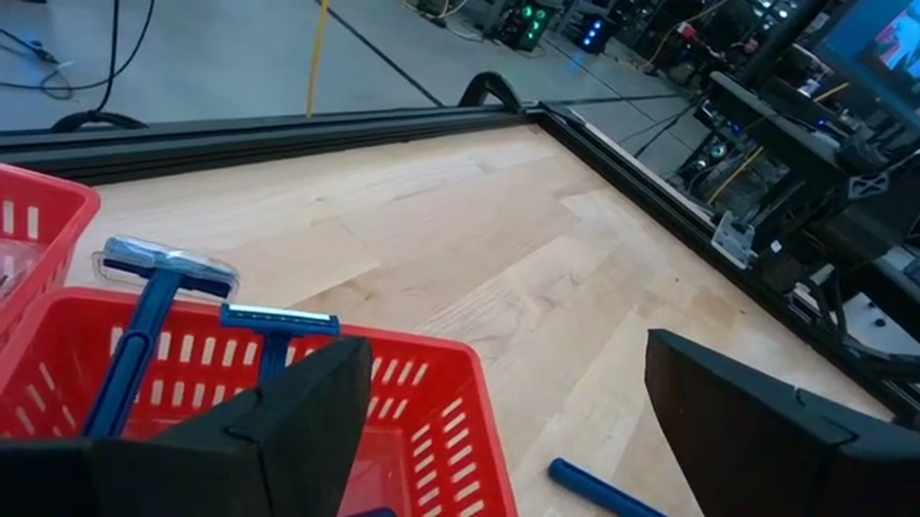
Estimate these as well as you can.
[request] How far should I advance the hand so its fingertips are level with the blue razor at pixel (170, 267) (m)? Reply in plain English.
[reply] The approach depth from the fingertips to the blue razor at pixel (170, 267) is about 0.051m.
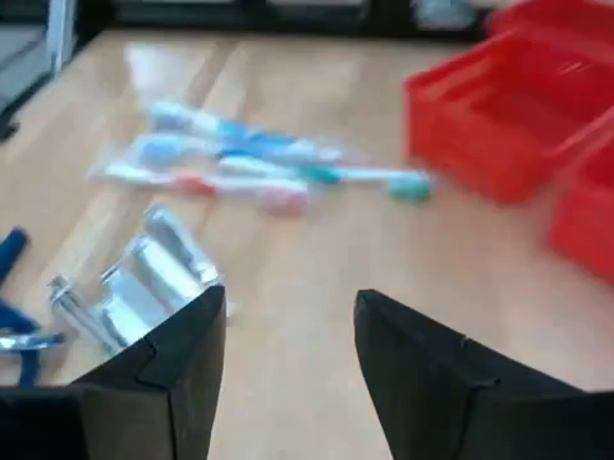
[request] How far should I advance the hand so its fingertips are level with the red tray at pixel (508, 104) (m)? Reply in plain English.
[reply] The approach depth from the fingertips to the red tray at pixel (508, 104) is about 0.290m.
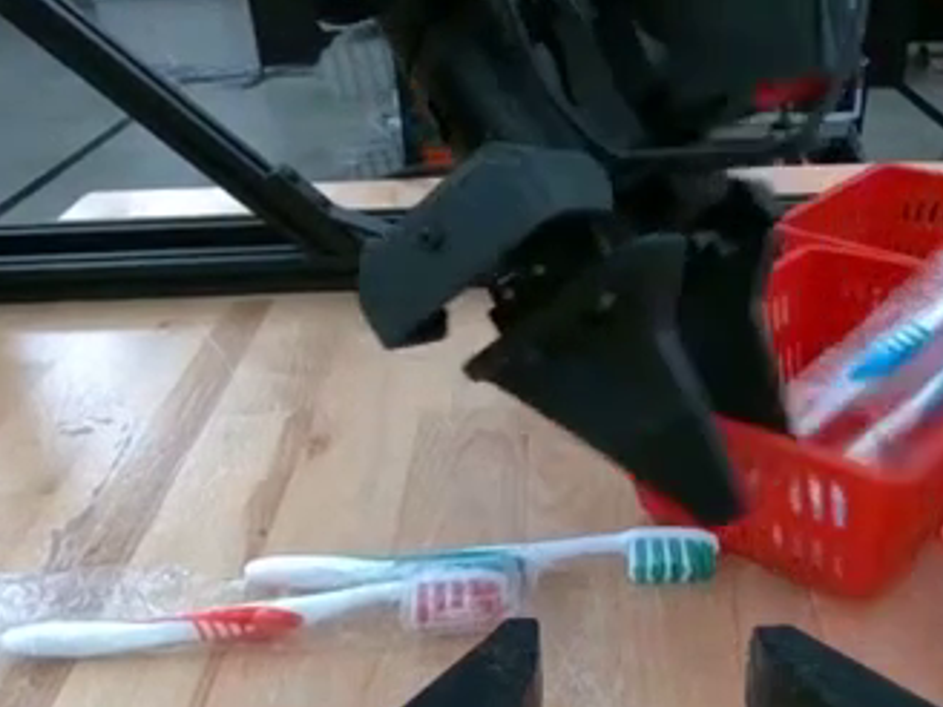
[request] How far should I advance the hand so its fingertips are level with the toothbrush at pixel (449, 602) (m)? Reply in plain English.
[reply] The approach depth from the fingertips to the toothbrush at pixel (449, 602) is about 0.172m.
